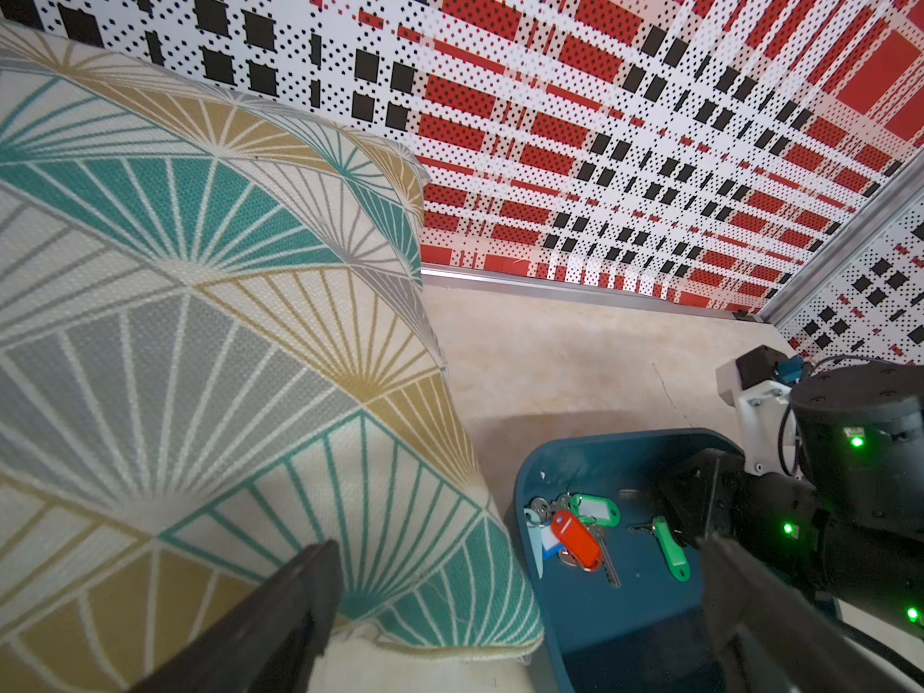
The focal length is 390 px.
Query: What depth would a depth sensor at the camera report for the lone green-tagged key at pixel (670, 550)? Give it in centimeters.
Result: 33.4
Query: For the next grasp on the lone green-tagged key at pixel (670, 550), shift left or shift right?
Result: right
